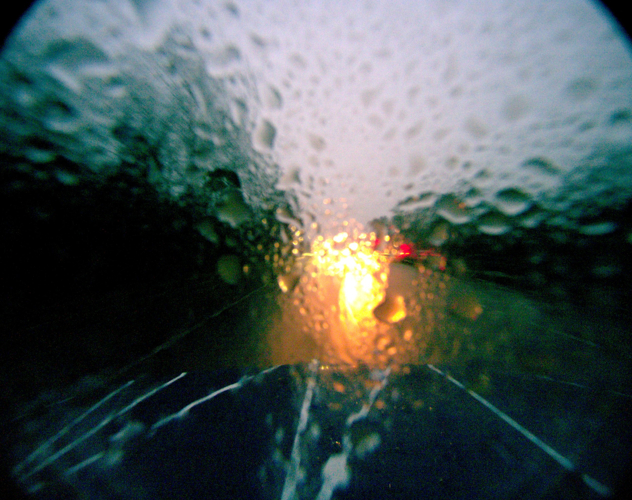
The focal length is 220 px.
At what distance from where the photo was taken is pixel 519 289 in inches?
372

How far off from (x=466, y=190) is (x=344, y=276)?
52.0 meters

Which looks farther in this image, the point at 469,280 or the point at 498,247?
the point at 498,247

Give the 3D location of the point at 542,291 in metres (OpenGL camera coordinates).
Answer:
(8.62, -1.51, -8.49)

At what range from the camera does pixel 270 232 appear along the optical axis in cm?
4617

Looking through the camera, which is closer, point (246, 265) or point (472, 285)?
point (472, 285)

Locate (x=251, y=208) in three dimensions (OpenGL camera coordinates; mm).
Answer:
(-17463, 11807, -59424)

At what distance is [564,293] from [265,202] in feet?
146

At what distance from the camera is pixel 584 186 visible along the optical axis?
2470 centimetres

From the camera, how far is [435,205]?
199 ft

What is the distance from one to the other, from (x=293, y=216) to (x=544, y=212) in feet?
123

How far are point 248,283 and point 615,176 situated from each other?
37095 millimetres

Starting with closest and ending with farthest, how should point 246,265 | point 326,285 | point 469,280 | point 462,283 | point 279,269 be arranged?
point 326,285
point 462,283
point 469,280
point 279,269
point 246,265

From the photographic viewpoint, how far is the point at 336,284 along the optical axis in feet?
34.7

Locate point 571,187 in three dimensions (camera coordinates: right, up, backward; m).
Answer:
(29.18, 7.45, -25.52)

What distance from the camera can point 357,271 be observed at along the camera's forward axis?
18184 millimetres

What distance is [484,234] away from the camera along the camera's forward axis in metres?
43.1

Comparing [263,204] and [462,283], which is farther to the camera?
[263,204]

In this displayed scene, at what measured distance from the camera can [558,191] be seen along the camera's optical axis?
27.2 metres

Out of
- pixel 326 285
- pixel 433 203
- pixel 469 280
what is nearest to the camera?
pixel 326 285

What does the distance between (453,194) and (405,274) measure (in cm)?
4983

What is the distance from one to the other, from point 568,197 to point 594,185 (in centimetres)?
230

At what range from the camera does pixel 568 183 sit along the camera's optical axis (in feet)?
89.5
